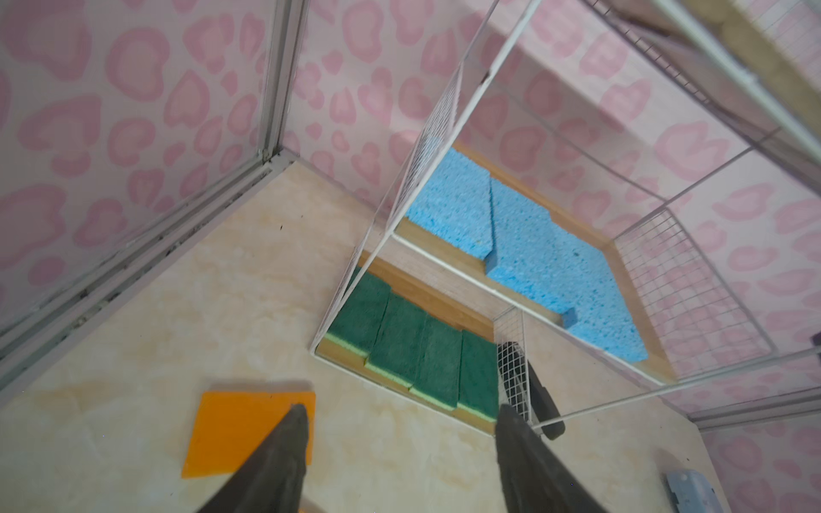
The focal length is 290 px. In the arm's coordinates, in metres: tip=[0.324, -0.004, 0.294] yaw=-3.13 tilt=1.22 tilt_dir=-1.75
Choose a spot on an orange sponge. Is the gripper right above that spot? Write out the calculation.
Orange sponge: pixel (237, 417)
Spot straight below the gripper: (264, 489)
Gap right in the image ≈ -0.043 m
Gap up in the image ≈ 0.054 m
Image right, in the arm's axes = (cos(yaw), sin(yaw)) = (cos(-3.13), sin(-3.13)) = (-1.000, -0.012)
Image up, in the arm's axes = (-sin(yaw), cos(yaw)) = (0.012, -1.000)
Move = gap right × image right + gap up × image up = -0.043 × (-1.000, -0.012) + 0.054 × (0.012, -1.000) = (0.044, -0.053) m
New position = tip + move = (0.324, -0.004) + (0.044, -0.053) = (0.368, -0.057) m
Distance to move = √(0.044² + (-0.053)²) = 0.069 m
Lined up (within 0.02 m)? 0.069 ≥ 0.02, so no
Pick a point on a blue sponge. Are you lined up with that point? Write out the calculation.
Blue sponge: pixel (449, 209)
Spot straight below the gripper: (264, 489)
Gap right in the image ≈ 0.061 m
Gap up in the image ≈ 0.154 m
Image right, in the arm's axes = (cos(yaw), sin(yaw)) = (cos(-3.13), sin(-3.13)) = (-1.000, -0.012)
Image up, in the arm's axes = (-sin(yaw), cos(yaw)) = (0.012, -1.000)
Move = gap right × image right + gap up × image up = 0.061 × (-1.000, -0.012) + 0.154 × (0.012, -1.000) = (-0.059, -0.155) m
New position = tip + move = (0.324, -0.004) + (-0.059, -0.155) = (0.265, -0.159) m
Distance to move = √((-0.059)² + (-0.155)²) = 0.166 m
Lined up (within 0.02 m)? 0.166 ≥ 0.02, so no
